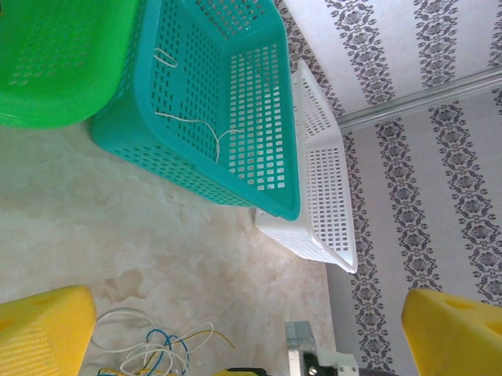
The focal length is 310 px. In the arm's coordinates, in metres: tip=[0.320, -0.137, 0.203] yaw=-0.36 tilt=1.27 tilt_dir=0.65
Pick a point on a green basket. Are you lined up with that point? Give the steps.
Green basket: pixel (63, 47)
Spot straight below the gripper: left of the image
Gap right in the image ≈ -0.033 m, ignoring height (the point only appears right of the landing spot because of the viewpoint)
Gap up in the image ≈ 0.162 m
Image right, in the arm's axes = (cos(yaw), sin(yaw)) = (cos(-0.36), sin(-0.36)) = (0.936, -0.352)
Image up, in the arm's axes = (-sin(yaw), cos(yaw)) = (0.352, 0.936)
Move = gap right * image right + gap up * image up = -0.033 * (0.936, -0.352) + 0.162 * (0.352, 0.936) = (0.026, 0.163) m
Target = tip + move = (0.320, -0.137) + (0.026, 0.163) = (0.346, 0.026) m
Distance to move = sqrt(0.026^2 + 0.163^2) = 0.165 m
Lined up (within 0.02 m)? 0.165 >= 0.02, so no
